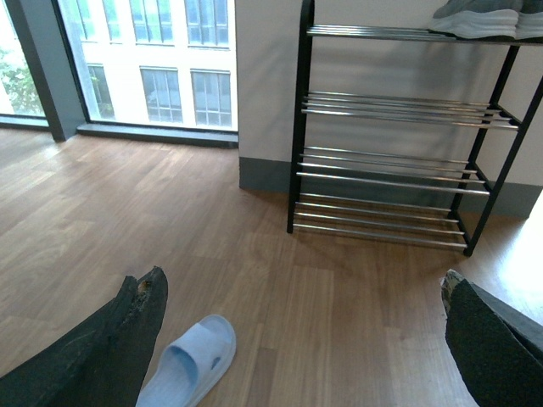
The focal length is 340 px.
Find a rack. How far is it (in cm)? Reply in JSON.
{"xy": [331, 212], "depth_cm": 105.1}
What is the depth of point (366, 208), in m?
1.08
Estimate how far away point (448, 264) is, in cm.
84.4
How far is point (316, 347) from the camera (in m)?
0.66
